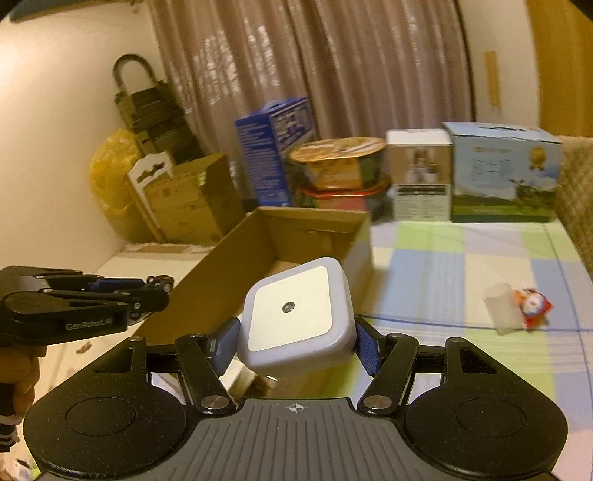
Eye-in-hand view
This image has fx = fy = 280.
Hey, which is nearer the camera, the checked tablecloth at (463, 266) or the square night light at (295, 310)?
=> The square night light
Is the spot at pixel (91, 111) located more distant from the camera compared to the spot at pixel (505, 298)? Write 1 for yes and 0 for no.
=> 1
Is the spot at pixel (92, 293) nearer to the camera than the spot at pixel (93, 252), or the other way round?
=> The spot at pixel (92, 293)
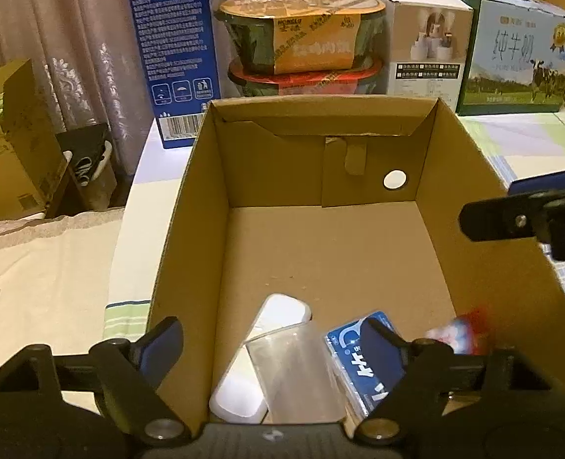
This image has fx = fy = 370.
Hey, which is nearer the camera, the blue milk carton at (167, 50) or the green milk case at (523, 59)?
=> The blue milk carton
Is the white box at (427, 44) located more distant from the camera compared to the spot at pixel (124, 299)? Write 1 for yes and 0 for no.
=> 1
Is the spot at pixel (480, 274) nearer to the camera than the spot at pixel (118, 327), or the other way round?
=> The spot at pixel (480, 274)
